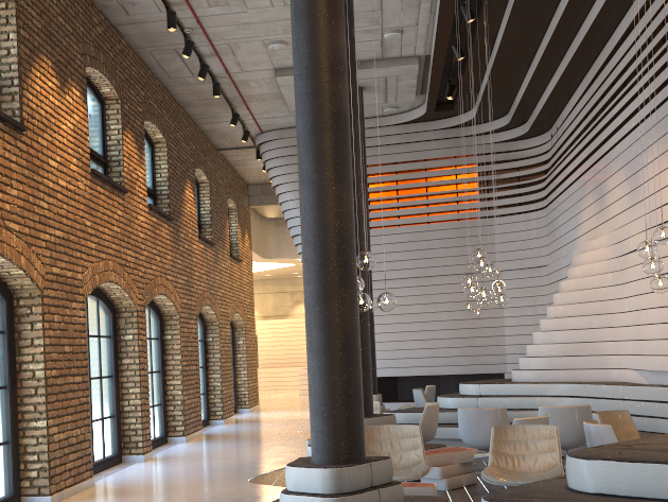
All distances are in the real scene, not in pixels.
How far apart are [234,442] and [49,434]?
6490 mm

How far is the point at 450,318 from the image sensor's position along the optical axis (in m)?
18.8

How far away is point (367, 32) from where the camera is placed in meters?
14.2

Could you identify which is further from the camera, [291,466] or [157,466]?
[157,466]

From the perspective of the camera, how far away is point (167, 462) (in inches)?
510

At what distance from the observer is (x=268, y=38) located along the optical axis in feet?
46.5

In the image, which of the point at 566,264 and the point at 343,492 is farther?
the point at 566,264

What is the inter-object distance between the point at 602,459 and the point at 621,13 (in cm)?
875

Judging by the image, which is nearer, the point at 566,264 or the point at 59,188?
the point at 59,188

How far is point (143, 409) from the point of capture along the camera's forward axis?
43.5ft

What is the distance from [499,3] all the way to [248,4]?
3325 millimetres

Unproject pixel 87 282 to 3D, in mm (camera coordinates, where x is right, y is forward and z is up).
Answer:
(-2983, 11124, -378)

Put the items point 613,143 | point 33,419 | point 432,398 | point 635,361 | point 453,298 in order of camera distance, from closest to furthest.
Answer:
point 33,419 → point 635,361 → point 613,143 → point 432,398 → point 453,298

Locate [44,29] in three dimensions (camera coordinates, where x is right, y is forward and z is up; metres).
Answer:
(-3.17, 10.22, 2.42)

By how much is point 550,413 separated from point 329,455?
4.93 meters

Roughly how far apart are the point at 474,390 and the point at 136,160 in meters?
5.99

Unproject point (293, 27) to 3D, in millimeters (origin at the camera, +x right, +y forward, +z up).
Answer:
(-293, 6669, 1547)

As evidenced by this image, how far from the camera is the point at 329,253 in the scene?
21.0 ft

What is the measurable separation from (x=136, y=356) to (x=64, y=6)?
16.1 feet

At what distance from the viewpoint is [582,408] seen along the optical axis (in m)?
10.5

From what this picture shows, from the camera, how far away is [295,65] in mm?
6634

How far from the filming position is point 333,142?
648cm

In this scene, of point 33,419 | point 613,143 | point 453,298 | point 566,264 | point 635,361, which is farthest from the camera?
point 453,298
